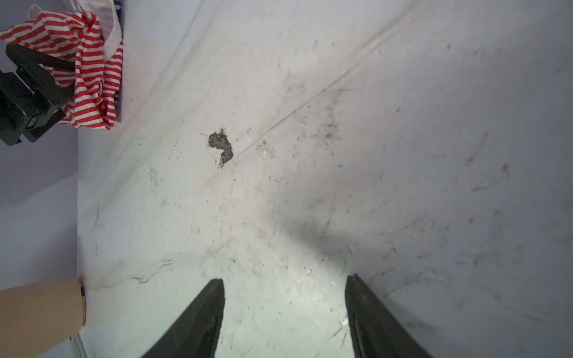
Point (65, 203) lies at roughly 47.0 cm from the camera.
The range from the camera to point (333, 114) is 10.2 cm.
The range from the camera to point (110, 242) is 31.7 cm.
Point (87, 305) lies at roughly 41.7 cm from the camera.
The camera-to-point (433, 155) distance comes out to 7.9 cm.
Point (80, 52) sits 25.4 cm from the camera.
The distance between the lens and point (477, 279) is 7.2 cm.
